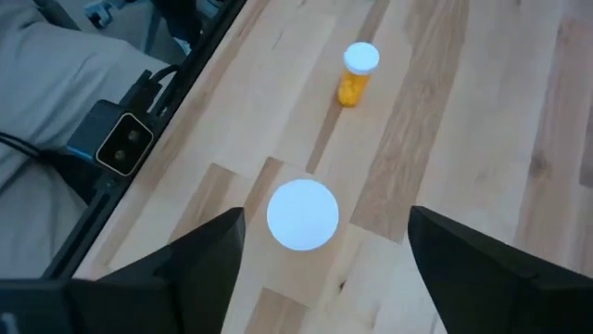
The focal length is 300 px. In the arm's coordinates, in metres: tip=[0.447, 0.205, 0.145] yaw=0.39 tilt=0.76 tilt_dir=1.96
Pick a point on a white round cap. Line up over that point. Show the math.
White round cap: at (303, 213)
Where the gripper would land: (318, 250)
Gap right in the picture ≈ -0.010 m
Gap up in the picture ≈ 0.021 m
Picture right, in the arm's axes = (cos(yaw), sin(yaw)) = (cos(0.39), sin(0.39)) = (0.925, 0.380)
Picture up, in the arm's axes = (-sin(yaw), cos(yaw)) = (-0.380, 0.925)
Move = gap right · picture right + gap up · picture up = -0.010 · (0.925, 0.380) + 0.021 · (-0.380, 0.925) = (-0.017, 0.016) m
New position = tip + move = (0.447, 0.205) + (-0.017, 0.016) = (0.430, 0.221) m
Length of the move = √((-0.017)² + 0.016²) = 0.023 m
Lined up already (within 0.02 m)? 0.023 ≥ 0.02, so no
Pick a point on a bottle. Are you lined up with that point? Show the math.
Bottle: at (361, 55)
Where the gripper would land: (318, 250)
Gap right in the picture ≈ 0.035 m
Gap up in the picture ≈ 0.146 m
Picture right, in the arm's axes = (cos(yaw), sin(yaw)) = (cos(0.39), sin(0.39)) = (0.925, 0.380)
Picture up, in the arm's axes = (-sin(yaw), cos(yaw)) = (-0.380, 0.925)
Move = gap right · picture right + gap up · picture up = 0.035 · (0.925, 0.380) + 0.146 · (-0.380, 0.925) = (-0.023, 0.148) m
New position = tip + move = (0.447, 0.205) + (-0.023, 0.148) = (0.424, 0.353) m
Length of the move = √((-0.023)² + 0.148²) = 0.150 m
Lined up (within 0.02 m)? 0.150 ≥ 0.02, so no
